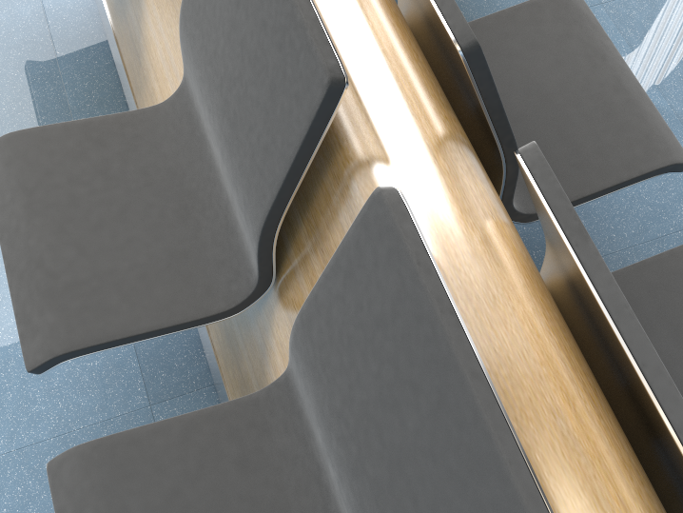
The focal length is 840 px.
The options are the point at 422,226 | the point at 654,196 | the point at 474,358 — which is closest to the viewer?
the point at 474,358

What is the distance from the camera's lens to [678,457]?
0.90m

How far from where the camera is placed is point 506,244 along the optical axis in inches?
43.2

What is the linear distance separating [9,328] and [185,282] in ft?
1.98

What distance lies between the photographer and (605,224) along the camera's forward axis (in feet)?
6.66

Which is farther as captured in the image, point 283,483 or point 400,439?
point 283,483

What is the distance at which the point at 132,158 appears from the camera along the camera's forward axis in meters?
1.64

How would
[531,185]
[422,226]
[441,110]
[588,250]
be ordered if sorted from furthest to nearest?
[441,110], [422,226], [531,185], [588,250]

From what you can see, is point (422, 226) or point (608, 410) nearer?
point (608, 410)

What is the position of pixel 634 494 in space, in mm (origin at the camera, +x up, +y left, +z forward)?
(-269, -332, 932)

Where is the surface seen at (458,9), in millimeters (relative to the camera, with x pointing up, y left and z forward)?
(330, -157, 1140)

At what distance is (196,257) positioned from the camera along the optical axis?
154cm

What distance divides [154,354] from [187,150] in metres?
0.48

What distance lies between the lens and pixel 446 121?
120 cm

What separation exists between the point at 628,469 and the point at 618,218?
119 cm

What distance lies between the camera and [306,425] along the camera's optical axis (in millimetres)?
1318

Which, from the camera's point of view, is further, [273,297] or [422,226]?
[273,297]

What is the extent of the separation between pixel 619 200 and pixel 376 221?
4.08 feet

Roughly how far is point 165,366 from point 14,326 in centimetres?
35

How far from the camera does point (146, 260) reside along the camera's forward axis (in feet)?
5.01

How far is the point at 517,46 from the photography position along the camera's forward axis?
1782 mm

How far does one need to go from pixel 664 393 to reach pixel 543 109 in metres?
0.94

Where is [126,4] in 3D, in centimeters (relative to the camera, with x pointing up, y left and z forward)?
(62, 53, 212)
